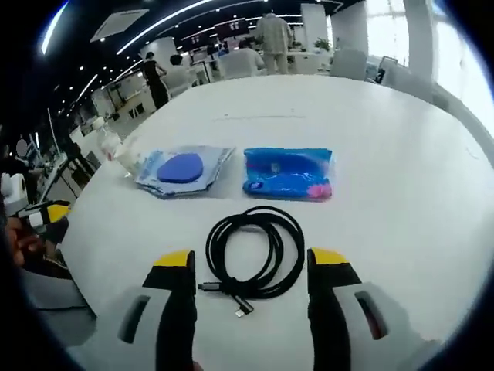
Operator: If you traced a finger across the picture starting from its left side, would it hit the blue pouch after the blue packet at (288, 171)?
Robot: no
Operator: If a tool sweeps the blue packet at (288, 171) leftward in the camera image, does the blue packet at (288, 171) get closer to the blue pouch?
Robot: yes
